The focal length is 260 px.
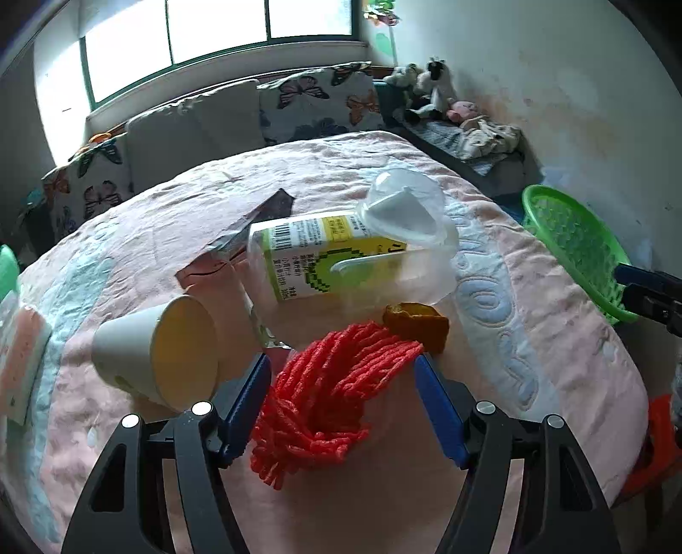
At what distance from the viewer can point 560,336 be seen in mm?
172

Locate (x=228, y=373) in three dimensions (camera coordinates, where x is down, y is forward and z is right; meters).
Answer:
(0.058, 0.164, -0.078)

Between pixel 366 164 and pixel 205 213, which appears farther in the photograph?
pixel 366 164

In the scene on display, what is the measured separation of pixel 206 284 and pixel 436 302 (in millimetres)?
197

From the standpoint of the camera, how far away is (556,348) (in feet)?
0.54

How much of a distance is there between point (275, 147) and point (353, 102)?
770mm

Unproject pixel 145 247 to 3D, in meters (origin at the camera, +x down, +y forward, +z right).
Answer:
(-0.054, 0.261, -0.244)

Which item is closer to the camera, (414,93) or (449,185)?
(449,185)

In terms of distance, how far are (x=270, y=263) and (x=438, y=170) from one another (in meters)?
0.32

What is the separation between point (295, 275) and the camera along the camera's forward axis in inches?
7.01

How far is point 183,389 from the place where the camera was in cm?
12.4

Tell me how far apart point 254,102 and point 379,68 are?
0.87 m

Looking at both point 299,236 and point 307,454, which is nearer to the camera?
point 307,454

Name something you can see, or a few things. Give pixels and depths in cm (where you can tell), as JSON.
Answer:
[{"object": "bed", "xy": [512, 341], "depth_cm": 17.6}, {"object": "paper cup", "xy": [162, 349], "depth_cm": 11.3}, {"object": "red mesh net", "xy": [328, 400]}]

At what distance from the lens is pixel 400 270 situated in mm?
164

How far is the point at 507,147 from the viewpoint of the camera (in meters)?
0.75

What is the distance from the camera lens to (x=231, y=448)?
0.06 m

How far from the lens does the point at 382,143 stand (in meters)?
0.42
